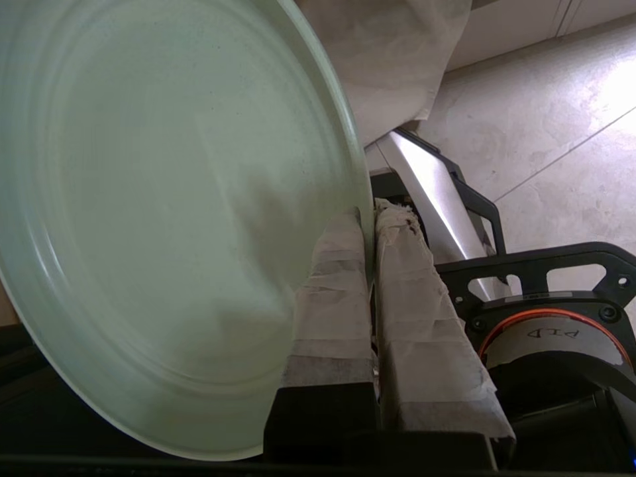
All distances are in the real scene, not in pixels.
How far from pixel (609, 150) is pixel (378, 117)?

53.7 centimeters

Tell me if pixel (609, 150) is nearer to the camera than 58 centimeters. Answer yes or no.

no

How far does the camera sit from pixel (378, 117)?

73.2 centimeters

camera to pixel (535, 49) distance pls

88.8 centimeters

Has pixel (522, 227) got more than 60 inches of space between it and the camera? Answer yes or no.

no

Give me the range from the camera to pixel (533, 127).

92.4 centimeters

